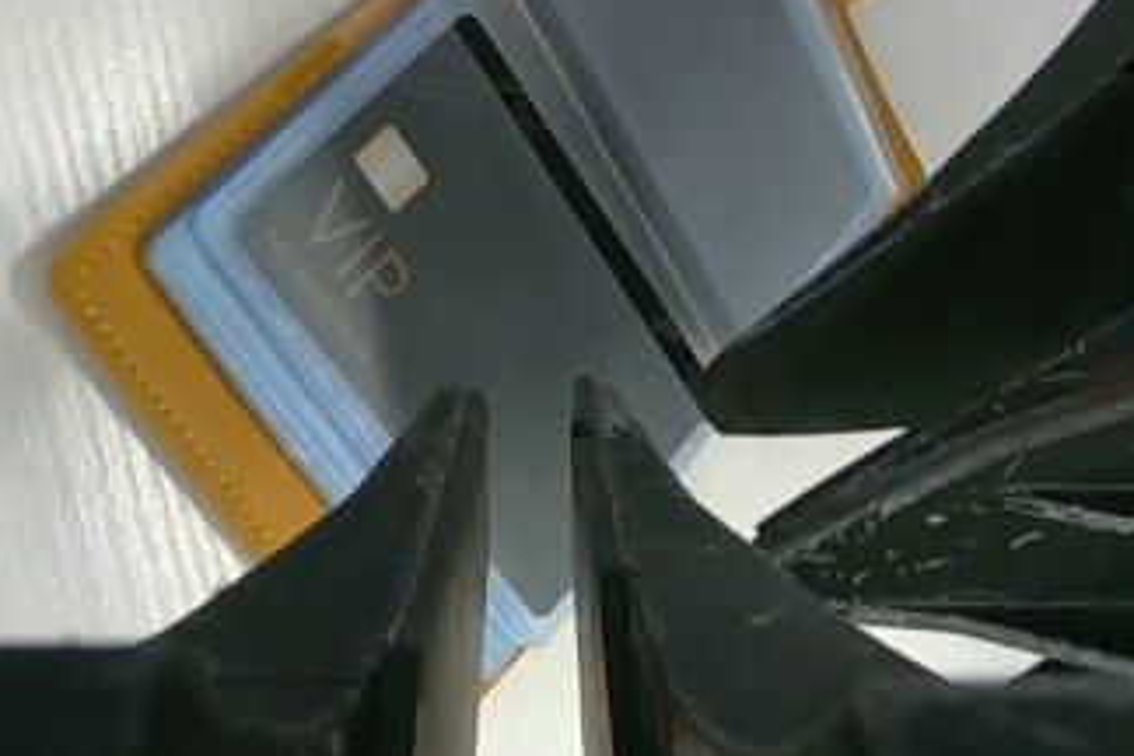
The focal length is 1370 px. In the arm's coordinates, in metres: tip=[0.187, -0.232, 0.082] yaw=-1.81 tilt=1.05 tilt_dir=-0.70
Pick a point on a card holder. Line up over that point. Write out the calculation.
Card holder: pixel (596, 127)
Going straight down, the gripper lands at: (261, 381)
Offset right in the image ≈ 0.060 m
Offset up in the image ≈ 0.040 m
Image right, in the arm's axes = (cos(yaw), sin(yaw)) = (cos(-1.81), sin(-1.81)) = (-0.237, -0.972)
Image up, in the arm's axes = (-sin(yaw), cos(yaw)) = (0.972, -0.237)
Move = offset right * image right + offset up * image up = 0.060 * (-0.237, -0.972) + 0.040 * (0.972, -0.237) = (0.025, -0.068) m
Target = tip + move = (0.187, -0.232) + (0.025, -0.068) = (0.212, -0.300) m
Length of the move = sqrt(0.025^2 + (-0.068)^2) = 0.072 m
Lined up before moving (within 0.02 m)? 0.072 >= 0.02, so no
